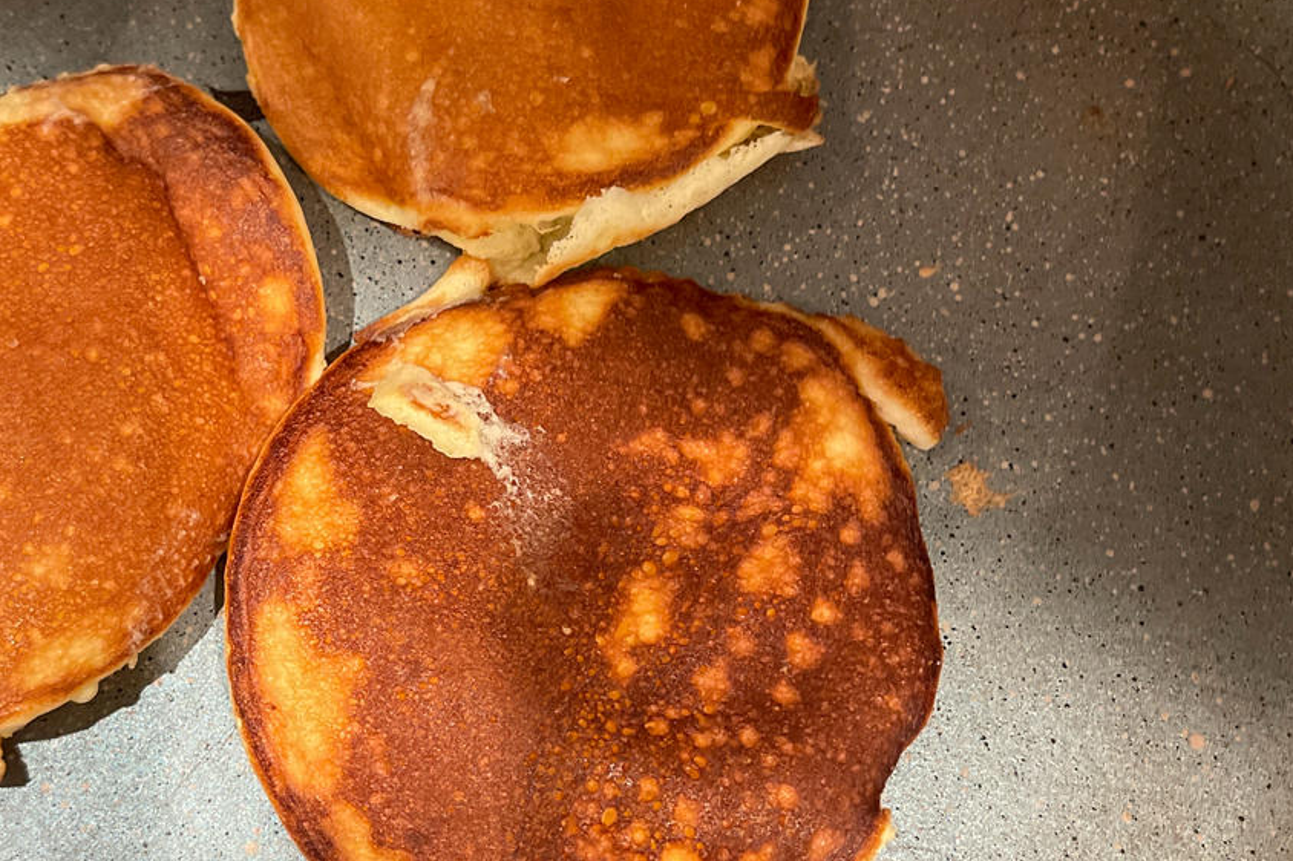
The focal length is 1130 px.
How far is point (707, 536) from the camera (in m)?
0.14
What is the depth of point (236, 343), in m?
0.15
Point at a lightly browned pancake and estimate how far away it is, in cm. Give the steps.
Pixel: (589, 618)
Edge pixels: (291, 826), (932, 369)
Apparent size = sqrt((932 - 291)^2 + (826 - 369)^2) = 787 px
Physical size: about 9.8 cm
Depth = focal length * physical size / apparent size = 1130 * 9.8 / 787 = 14.1 cm
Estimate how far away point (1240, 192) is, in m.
0.16
